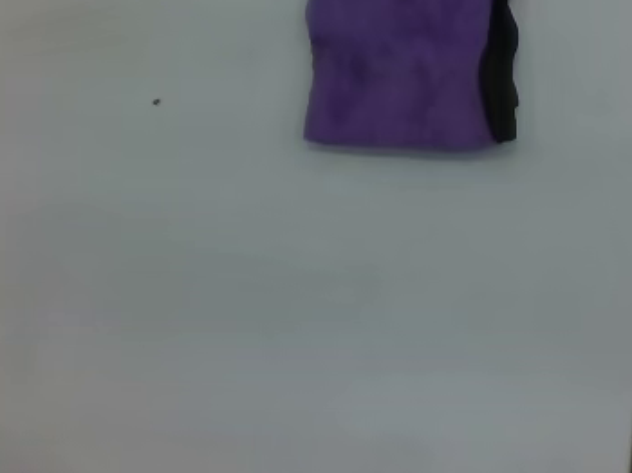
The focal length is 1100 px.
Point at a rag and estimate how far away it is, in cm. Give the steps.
Location: (401, 58)
Edge pixels: (310, 41), (516, 44)
Span in the image = √((516 − 310)² + (44 − 41)²) = 206 px
Real span ≈ 11.1 cm
Distance = focal length × real span / span in the image = 1100 × 11.1 / 206 = 59.3 cm
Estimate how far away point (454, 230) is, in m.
0.537
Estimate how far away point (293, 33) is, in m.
0.611
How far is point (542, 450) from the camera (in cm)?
47.7
